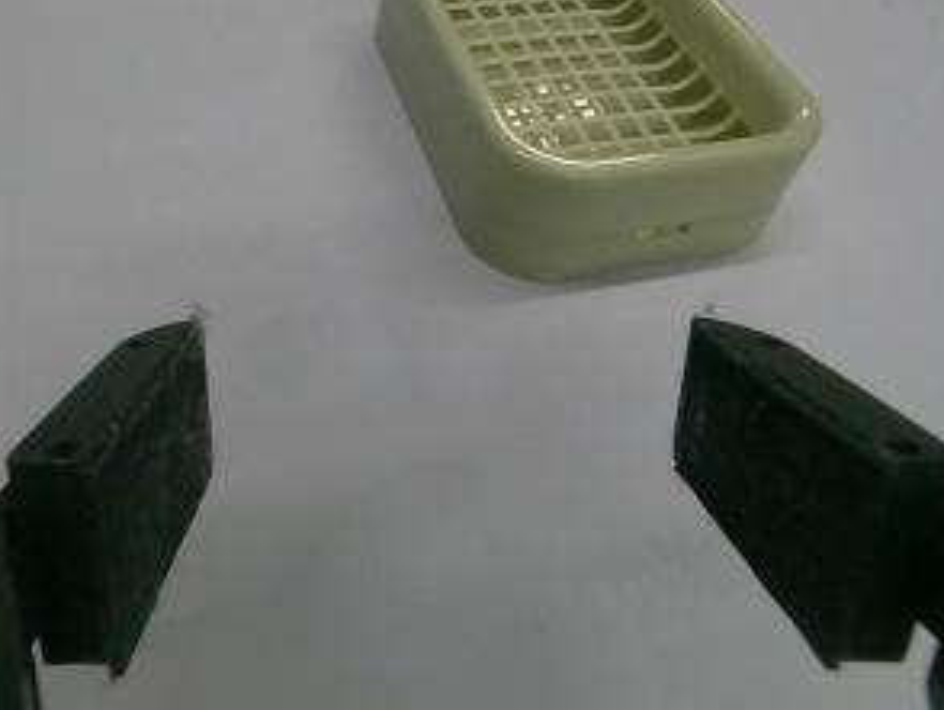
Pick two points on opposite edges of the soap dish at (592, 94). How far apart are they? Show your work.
True size ≈ 10.2 cm
Edge pixels: (406, 110), (817, 110)
Apparent size = 817 - 406 = 411 px
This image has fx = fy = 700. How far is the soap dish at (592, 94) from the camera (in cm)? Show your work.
Depth = focal length × true size / apparent size = 700 × 10.2 / 411 = 17.4 cm
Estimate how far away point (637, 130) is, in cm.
18.3
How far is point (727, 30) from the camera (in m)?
0.18
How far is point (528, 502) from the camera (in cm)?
13.7
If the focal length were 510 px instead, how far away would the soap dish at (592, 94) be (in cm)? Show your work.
Depth = focal length × true size / apparent size = 510 × 10.2 / 411 = 12.7 cm
